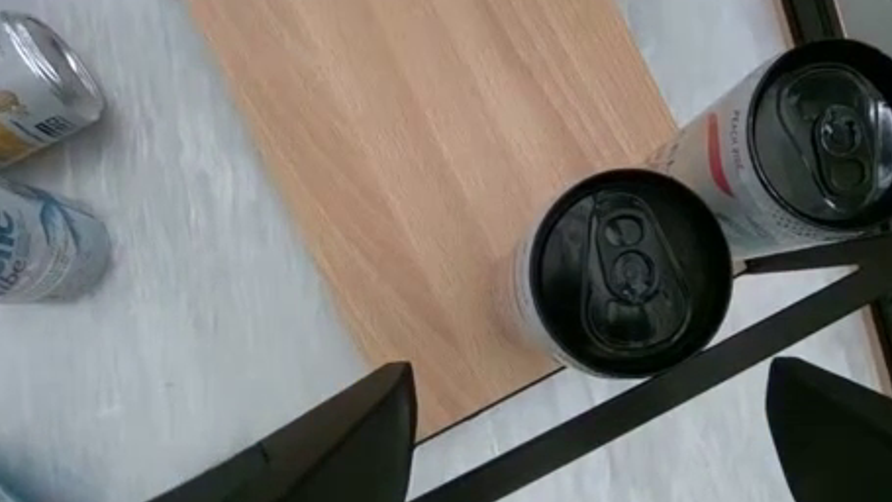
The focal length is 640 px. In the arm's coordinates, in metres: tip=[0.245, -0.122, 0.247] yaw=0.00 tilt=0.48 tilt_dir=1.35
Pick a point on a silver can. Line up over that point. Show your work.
Silver can: pixel (4, 95)
Going straight down, the gripper lands at: (503, 374)
Error right in the picture: about -0.225 m
Error up in the picture: about 0.124 m
Picture right, in the arm's axes = (cos(yaw), sin(yaw)) = (cos(0.00), sin(0.00)) = (1.000, 0.000)
Picture up, in the arm's axes = (-sin(yaw), cos(yaw)) = (0.000, 1.000)
Move = error right * picture right + error up * picture up = -0.225 * (1.000, 0.000) + 0.124 * (0.000, 1.000) = (-0.225, 0.124) m
Target = tip + move = (0.245, -0.122) + (-0.225, 0.124) = (0.020, 0.002) m
Distance to move = sqrt((-0.225)^2 + 0.124^2) = 0.257 m
Lined up already (within 0.02 m)? 0.257 >= 0.02, so no
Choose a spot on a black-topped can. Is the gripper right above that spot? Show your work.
Black-topped can: pixel (800, 155)
Going straight down, the gripper lands at: (503, 374)
Error right in the picture: about 0.070 m
Error up in the picture: about 0.062 m
Picture right, in the arm's axes = (cos(yaw), sin(yaw)) = (cos(0.00), sin(0.00)) = (1.000, 0.000)
Picture up, in the arm's axes = (-sin(yaw), cos(yaw)) = (0.000, 1.000)
Move = error right * picture right + error up * picture up = 0.070 * (1.000, 0.000) + 0.062 * (0.000, 1.000) = (0.070, 0.062) m
Target = tip + move = (0.245, -0.122) + (0.070, 0.062) = (0.315, -0.060) m
Distance to move = sqrt(0.070^2 + 0.062^2) = 0.094 m
Lined up (within 0.02 m)? 0.094 >= 0.02, so no
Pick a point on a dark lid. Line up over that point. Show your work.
Dark lid: pixel (632, 273)
Going straight down, the gripper lands at: (503, 374)
Error right in the picture: about 0.022 m
Error up in the picture: about 0.029 m
Picture right, in the arm's axes = (cos(yaw), sin(yaw)) = (cos(0.00), sin(0.00)) = (1.000, 0.000)
Picture up, in the arm's axes = (-sin(yaw), cos(yaw)) = (0.000, 1.000)
Move = error right * picture right + error up * picture up = 0.022 * (1.000, 0.000) + 0.029 * (0.000, 1.000) = (0.022, 0.029) m
Target = tip + move = (0.245, -0.122) + (0.022, 0.029) = (0.267, -0.093) m
Distance to move = sqrt(0.022^2 + 0.029^2) = 0.036 m
Lined up already (within 0.02 m)? 0.036 >= 0.02, so no
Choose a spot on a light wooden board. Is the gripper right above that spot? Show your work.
Light wooden board: pixel (444, 87)
Going straight down, the gripper lands at: (503, 374)
Error right in the picture: about -0.031 m
Error up in the picture: about 0.142 m
Picture right, in the arm's axes = (cos(yaw), sin(yaw)) = (cos(0.00), sin(0.00)) = (1.000, 0.000)
Picture up, in the arm's axes = (-sin(yaw), cos(yaw)) = (0.000, 1.000)
Move = error right * picture right + error up * picture up = -0.031 * (1.000, 0.000) + 0.142 * (0.000, 1.000) = (-0.031, 0.142) m
Target = tip + move = (0.245, -0.122) + (-0.031, 0.142) = (0.214, 0.020) m
Distance to move = sqrt((-0.031)^2 + 0.142^2) = 0.145 m
Lined up (within 0.02 m)? 0.145 >= 0.02, so no
